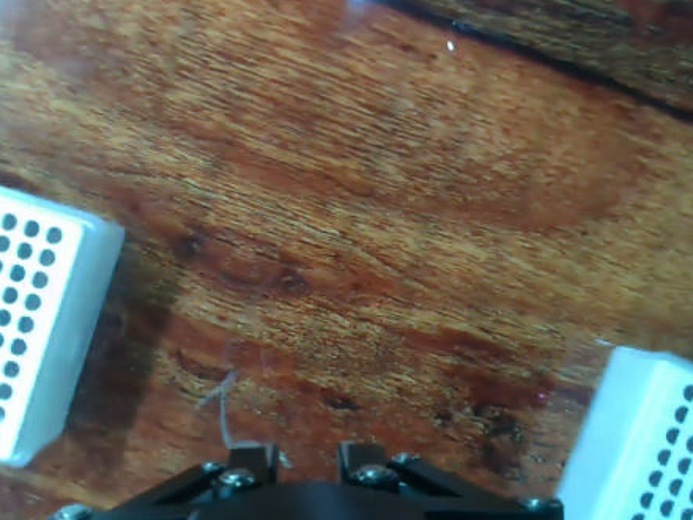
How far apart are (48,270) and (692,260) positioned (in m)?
0.329

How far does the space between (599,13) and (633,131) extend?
6.6 centimetres

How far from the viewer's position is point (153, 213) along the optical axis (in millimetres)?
377

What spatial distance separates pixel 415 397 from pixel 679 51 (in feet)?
0.771

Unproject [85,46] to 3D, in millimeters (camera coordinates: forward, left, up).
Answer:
(375, 139, 114)

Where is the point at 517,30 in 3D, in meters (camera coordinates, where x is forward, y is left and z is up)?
(0.388, -0.092, 0.123)

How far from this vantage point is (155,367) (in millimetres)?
377

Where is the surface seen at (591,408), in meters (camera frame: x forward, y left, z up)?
(0.388, -0.131, -0.080)

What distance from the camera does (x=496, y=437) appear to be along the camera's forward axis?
1.270 feet

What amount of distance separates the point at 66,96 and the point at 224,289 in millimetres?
132

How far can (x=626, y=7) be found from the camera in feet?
1.286

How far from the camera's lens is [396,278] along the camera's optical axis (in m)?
0.384

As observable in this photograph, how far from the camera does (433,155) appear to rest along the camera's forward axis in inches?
15.18

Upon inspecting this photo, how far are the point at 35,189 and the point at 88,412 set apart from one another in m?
0.121

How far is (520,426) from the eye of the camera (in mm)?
388

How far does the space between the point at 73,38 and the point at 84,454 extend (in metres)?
0.221

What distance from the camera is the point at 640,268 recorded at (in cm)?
39.2

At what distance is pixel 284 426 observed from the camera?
381 mm
